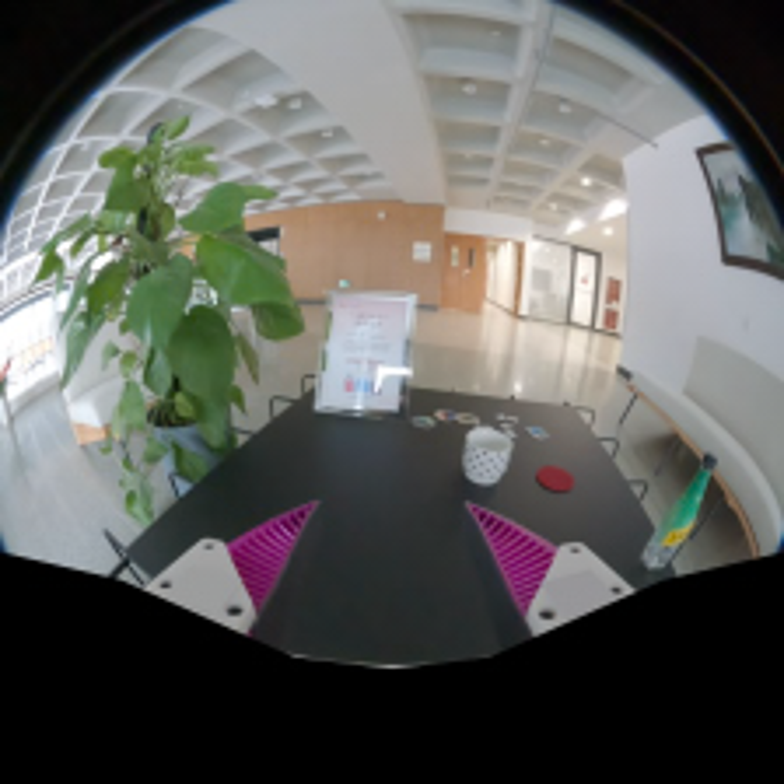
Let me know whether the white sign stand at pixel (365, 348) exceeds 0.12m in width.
yes
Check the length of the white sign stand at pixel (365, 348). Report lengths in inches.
12.6in
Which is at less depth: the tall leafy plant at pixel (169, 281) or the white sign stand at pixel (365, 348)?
the tall leafy plant
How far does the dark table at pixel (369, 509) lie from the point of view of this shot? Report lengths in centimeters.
47.8cm
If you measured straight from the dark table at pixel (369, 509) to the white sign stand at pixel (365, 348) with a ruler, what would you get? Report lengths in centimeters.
44.5cm
